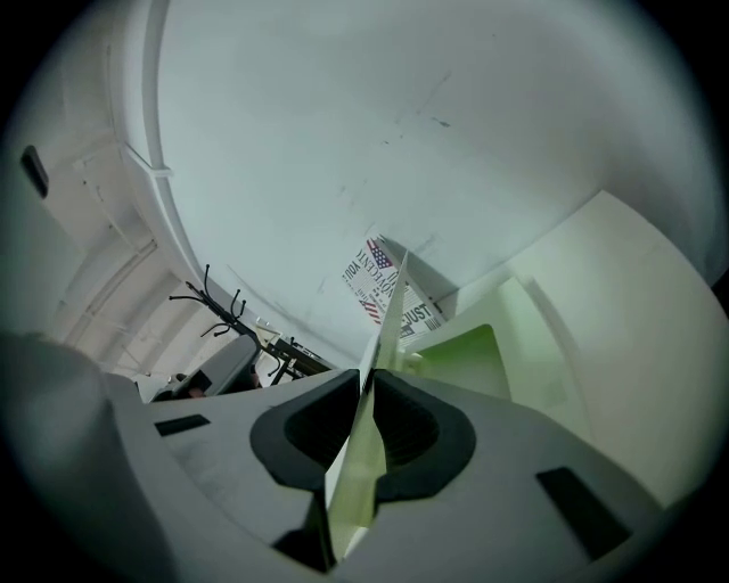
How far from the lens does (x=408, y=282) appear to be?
13.21 inches

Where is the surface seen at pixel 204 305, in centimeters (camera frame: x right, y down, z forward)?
(-88.3, 11.0, 74.5)

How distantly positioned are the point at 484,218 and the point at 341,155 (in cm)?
28.4

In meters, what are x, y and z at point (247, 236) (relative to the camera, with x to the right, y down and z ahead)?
(-0.447, -0.190, 0.573)

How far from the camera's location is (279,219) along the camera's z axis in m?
0.45

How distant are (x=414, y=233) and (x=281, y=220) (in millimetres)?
365

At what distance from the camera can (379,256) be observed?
354 mm

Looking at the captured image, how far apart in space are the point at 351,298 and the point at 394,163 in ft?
1.39

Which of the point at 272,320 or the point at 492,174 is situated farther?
the point at 272,320

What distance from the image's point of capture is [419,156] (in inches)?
9.18

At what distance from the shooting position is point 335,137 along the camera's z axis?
0.25 m

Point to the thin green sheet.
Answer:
(357, 467)

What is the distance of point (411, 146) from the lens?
0.23 m

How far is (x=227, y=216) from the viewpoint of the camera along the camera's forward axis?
0.54 metres

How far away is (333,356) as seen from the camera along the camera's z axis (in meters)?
1.23

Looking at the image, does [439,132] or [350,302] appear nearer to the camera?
[439,132]

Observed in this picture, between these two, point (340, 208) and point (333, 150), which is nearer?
point (333, 150)

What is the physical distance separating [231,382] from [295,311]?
2.603 ft
